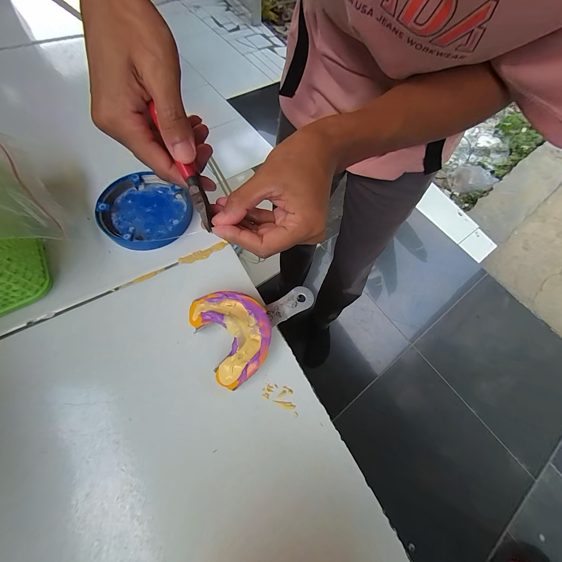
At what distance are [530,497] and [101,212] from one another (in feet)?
4.69

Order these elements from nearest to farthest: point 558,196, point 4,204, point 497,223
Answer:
1. point 4,204
2. point 497,223
3. point 558,196

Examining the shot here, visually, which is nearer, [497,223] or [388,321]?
[388,321]

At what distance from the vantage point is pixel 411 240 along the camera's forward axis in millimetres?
1346

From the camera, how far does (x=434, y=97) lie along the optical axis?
23.8 cm

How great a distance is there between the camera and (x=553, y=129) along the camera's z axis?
227mm

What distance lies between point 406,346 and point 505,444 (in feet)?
1.50

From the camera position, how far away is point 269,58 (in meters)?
1.95

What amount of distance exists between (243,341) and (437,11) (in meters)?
0.26

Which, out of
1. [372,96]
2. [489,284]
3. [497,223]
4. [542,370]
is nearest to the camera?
[372,96]

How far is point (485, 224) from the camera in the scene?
54.05 inches

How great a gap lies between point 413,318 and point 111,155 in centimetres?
120.8

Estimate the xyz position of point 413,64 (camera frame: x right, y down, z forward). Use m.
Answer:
(0.116, -0.189, 0.220)

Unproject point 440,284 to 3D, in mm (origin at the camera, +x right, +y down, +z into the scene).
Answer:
(796, 18, 1258)

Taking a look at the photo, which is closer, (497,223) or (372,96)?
(372,96)

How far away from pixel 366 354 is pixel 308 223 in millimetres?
963

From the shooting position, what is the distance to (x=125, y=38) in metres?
0.16

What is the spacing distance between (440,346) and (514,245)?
69.9 centimetres

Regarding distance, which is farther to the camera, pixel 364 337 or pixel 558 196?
pixel 558 196

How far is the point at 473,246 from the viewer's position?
130.2 cm

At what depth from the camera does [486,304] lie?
1.20 m

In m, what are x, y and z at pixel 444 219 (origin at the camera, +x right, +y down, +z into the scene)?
(0.889, -0.336, 1.375)

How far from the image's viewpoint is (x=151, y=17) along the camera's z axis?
16.0 centimetres
